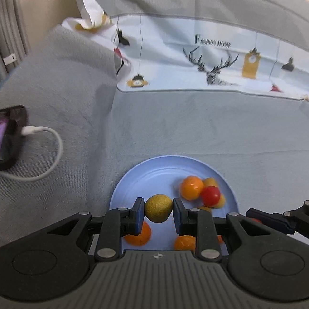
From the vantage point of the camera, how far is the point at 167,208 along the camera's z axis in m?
0.131

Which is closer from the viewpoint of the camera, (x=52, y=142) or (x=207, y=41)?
(x=52, y=142)

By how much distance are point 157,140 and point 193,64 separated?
1.066 ft

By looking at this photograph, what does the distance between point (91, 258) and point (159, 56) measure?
21.21 inches

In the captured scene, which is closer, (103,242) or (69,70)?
(103,242)

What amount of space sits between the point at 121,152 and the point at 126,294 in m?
0.288

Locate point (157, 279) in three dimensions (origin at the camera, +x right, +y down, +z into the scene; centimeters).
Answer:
(0.1, 4.0, 4.6)

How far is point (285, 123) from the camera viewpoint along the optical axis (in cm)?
40.7

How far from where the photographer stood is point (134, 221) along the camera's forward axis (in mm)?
99

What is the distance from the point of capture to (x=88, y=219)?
0.292 ft

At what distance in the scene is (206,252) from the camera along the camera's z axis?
0.059 m

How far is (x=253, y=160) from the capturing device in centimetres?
33.4

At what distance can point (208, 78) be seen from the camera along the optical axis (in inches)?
19.45

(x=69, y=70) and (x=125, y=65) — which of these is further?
(x=125, y=65)

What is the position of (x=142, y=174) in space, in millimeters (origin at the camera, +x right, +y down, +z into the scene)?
(-20, 32, 281)

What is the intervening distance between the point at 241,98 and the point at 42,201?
0.518 metres

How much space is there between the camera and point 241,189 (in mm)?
295
